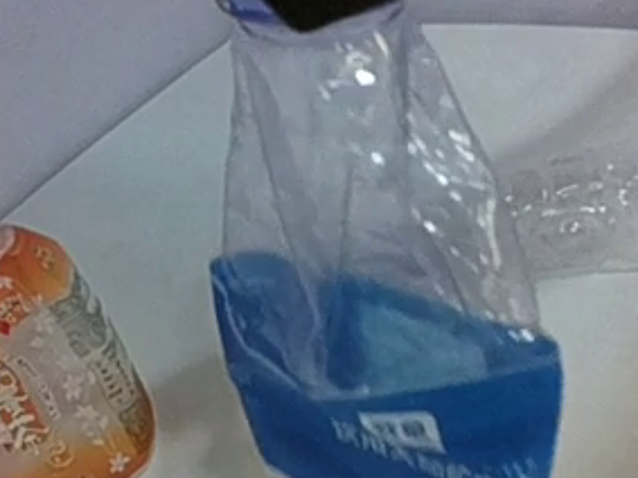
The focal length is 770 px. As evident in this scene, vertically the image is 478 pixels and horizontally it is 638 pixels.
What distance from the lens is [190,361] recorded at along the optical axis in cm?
45.4

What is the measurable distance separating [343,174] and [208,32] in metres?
0.826

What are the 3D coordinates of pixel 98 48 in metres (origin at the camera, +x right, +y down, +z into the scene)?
(-0.234, -0.206, 0.783)

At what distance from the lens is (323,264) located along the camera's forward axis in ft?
0.433

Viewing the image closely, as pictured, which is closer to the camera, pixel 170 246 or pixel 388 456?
pixel 388 456

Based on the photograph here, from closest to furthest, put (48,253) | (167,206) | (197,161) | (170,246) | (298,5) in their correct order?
(298,5) → (48,253) → (170,246) → (167,206) → (197,161)

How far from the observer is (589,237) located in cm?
43.2

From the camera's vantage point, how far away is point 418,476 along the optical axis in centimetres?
15.0

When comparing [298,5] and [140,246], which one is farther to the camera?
[140,246]

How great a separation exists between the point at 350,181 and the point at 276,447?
0.068 meters

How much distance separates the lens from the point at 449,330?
13.5cm

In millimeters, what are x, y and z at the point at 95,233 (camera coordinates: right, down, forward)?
(-186, -6, 622)

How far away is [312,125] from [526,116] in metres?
0.477

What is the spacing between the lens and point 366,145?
4.89 inches

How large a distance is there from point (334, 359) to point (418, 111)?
0.047 meters

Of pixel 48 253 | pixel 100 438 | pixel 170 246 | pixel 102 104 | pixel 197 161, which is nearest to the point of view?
pixel 48 253

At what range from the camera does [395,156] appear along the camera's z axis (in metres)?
0.126

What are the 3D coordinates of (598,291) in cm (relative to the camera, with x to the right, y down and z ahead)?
(15.3, 2.7, 39.9)

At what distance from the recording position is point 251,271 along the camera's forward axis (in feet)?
0.499

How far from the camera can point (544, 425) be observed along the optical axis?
5.52 inches

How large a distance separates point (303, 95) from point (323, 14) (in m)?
0.019

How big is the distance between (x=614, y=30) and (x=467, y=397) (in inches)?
23.78

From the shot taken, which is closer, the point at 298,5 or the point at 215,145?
the point at 298,5
